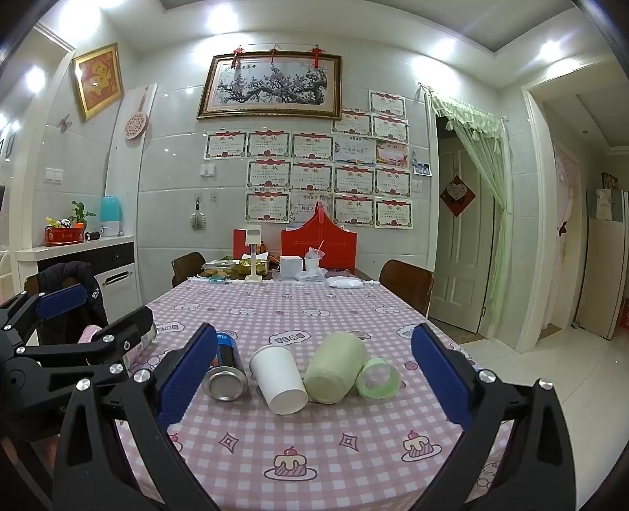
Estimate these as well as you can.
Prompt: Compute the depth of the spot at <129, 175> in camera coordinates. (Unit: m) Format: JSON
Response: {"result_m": 1.29}

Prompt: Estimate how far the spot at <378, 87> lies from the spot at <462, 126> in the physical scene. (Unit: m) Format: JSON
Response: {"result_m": 0.74}

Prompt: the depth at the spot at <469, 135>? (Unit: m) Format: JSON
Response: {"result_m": 1.47}

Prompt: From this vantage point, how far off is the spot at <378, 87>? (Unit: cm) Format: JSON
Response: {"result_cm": 140}

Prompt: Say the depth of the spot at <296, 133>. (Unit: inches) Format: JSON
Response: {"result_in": 55}

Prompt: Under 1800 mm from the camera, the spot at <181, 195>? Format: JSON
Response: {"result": true}

